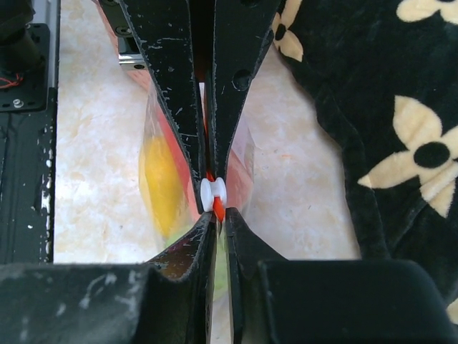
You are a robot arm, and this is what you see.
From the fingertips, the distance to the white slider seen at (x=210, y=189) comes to 16 millimeters.
